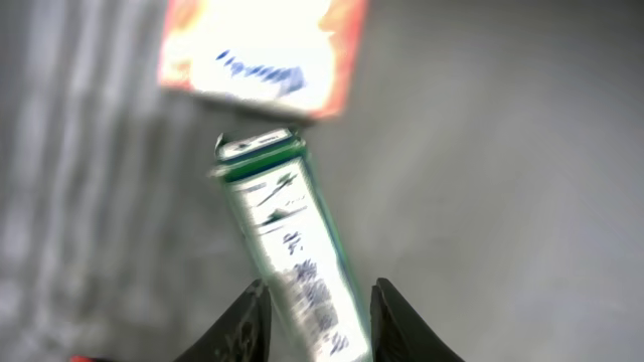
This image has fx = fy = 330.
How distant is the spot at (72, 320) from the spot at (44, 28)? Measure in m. I'd say 0.11 m.
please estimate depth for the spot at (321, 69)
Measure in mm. About 93 mm.
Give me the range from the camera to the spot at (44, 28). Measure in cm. Its depth is about 10 cm.
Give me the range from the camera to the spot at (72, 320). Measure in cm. The depth is 13 cm.
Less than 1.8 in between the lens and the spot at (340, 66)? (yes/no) No.
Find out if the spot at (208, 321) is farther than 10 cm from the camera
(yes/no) Yes.
